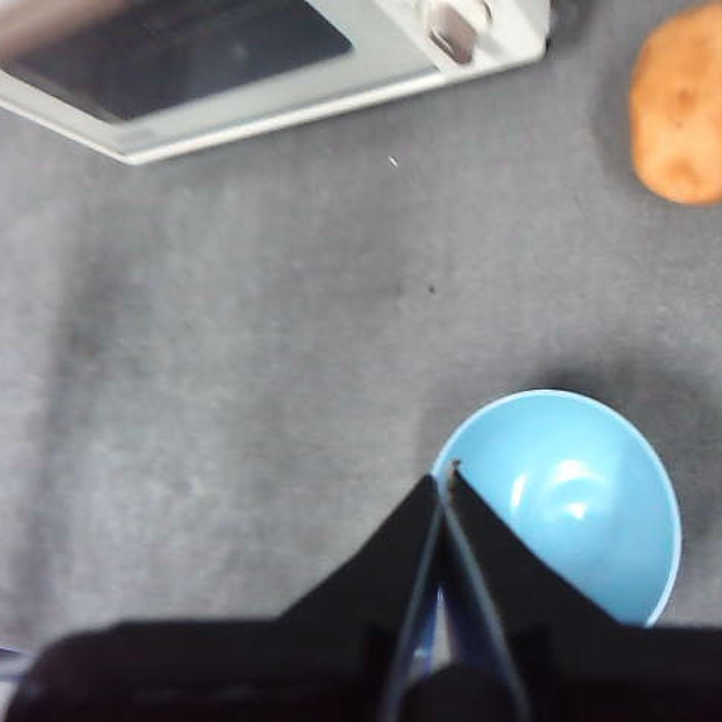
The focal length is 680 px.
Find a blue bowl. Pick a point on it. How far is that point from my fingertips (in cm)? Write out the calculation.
Where the fingertips would meet: at (447, 489), depth ≈ 13.4 cm
Blue bowl: at (561, 467), depth ≈ 35.4 cm
Forward = object depth − fingertip depth = 35.4 − 13.4 = 22.0 cm
Right of the fingertips ≈ 5.9 cm
Down from the fingertips ≈ 3.1 cm
Total distance = √(forward² + right² + down²) = √(22.0² + 5.9² + 3.1²) = 23.0 cm
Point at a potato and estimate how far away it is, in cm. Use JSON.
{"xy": [698, 113], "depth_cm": 30.5}
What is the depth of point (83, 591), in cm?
52.5
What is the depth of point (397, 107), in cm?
45.8
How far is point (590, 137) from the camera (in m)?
0.386
